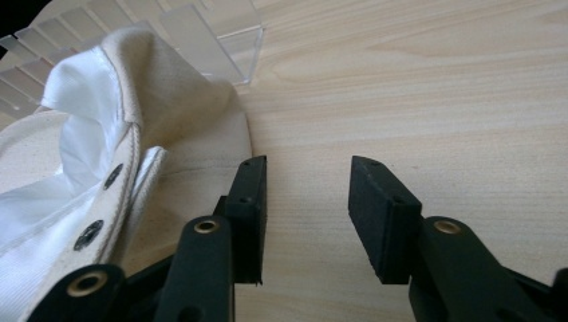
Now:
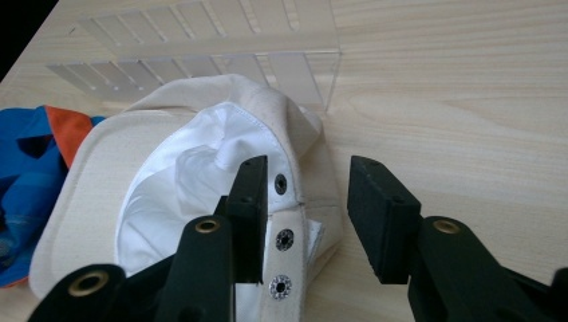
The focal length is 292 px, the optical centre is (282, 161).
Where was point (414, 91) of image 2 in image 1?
[337, 46]
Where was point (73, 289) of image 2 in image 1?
on the gripper
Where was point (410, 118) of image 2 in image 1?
[335, 71]
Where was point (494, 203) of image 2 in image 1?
[435, 137]
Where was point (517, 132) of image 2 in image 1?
[449, 59]
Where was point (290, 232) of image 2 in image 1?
[120, 164]
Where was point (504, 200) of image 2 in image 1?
[445, 131]
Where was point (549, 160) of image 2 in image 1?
[488, 79]
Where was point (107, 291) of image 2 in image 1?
on the gripper
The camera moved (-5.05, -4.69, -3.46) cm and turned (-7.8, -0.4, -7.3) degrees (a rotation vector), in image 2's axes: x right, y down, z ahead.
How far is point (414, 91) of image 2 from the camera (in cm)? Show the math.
Match in image 1: (337, 46)
Lens distortion: small
Without the rotation = (337, 46) rotated by (7.8, 0.4, 7.3) degrees = (361, 6)
Disparity in y = 6 - 91 = -85 px
Pixels from centre = 6 - 161 = -155 px
Depth = (focal length * move down - pixels from centre * move ahead) / disparity = (292 * (-4.69) - (-155) * (-3.46)) / (-85) = (-1369.48 - 536.3) / (-85) = -1905.78 / (-85) = 22.4 cm
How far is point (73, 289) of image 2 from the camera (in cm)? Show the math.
Match in image 1: it moves with the camera, so can't triangulate
Estimated depth: about 5.4 cm
